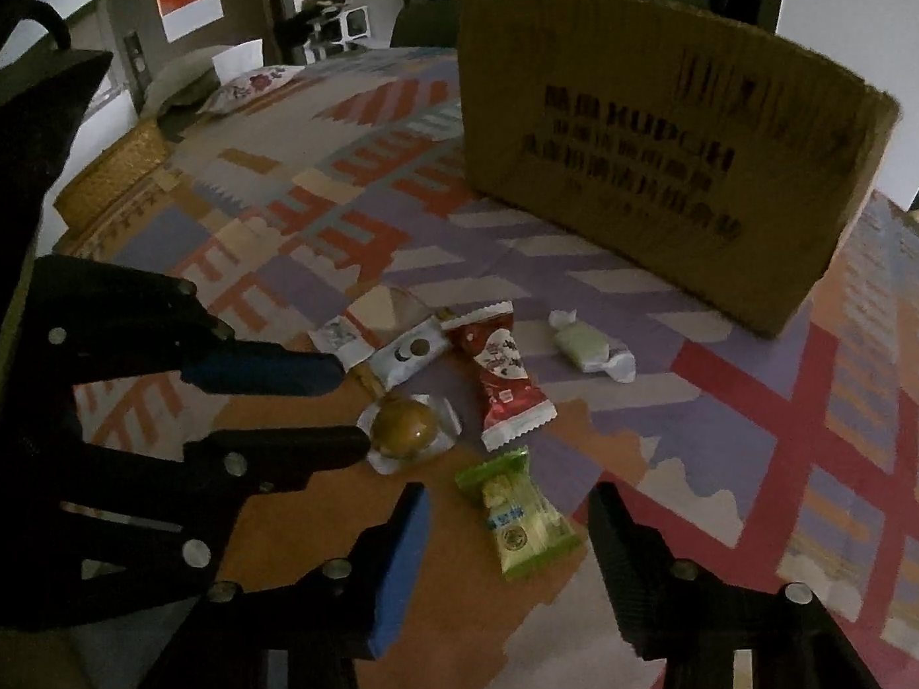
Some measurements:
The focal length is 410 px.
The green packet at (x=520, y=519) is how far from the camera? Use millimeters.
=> About 144 mm
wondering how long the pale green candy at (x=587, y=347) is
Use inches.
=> About 2.0 in
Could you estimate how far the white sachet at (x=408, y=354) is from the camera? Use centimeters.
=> About 18.7 cm
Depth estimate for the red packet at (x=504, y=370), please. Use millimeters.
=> About 169 mm
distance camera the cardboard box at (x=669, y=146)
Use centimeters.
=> About 15.6 cm
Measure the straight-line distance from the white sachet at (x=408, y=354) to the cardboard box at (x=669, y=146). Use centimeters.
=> About 15.8 cm
